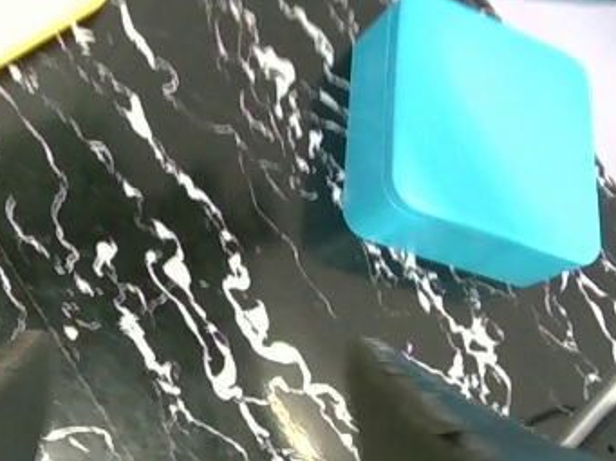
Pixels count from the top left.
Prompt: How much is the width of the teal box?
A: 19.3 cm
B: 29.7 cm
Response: A

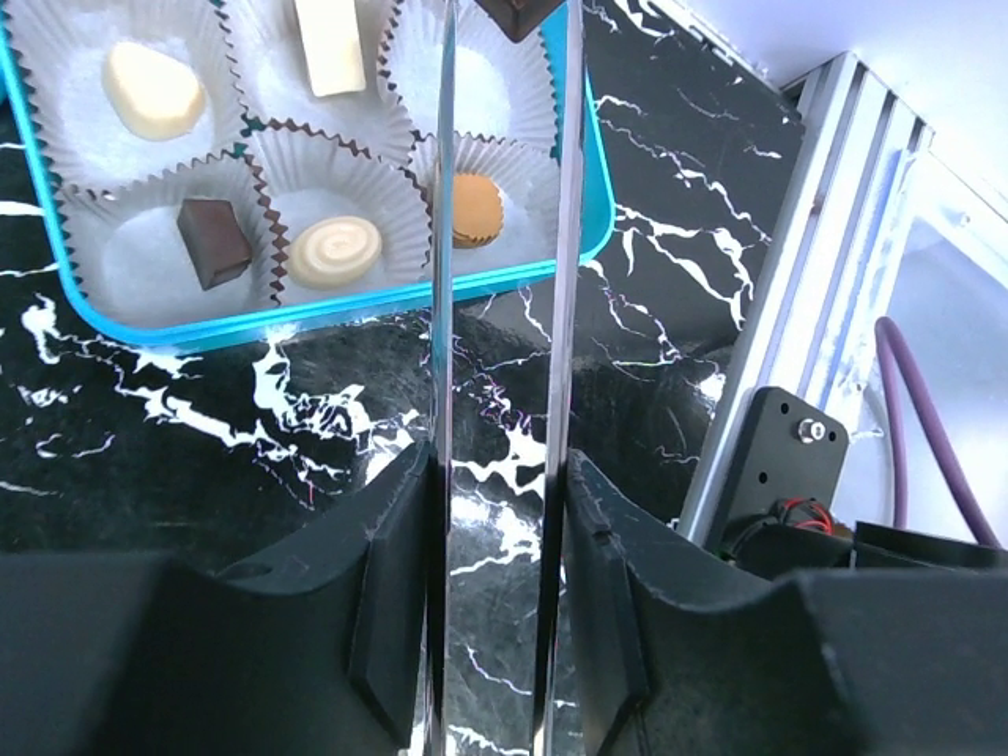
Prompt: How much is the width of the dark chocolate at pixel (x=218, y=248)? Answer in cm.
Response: 2.0 cm

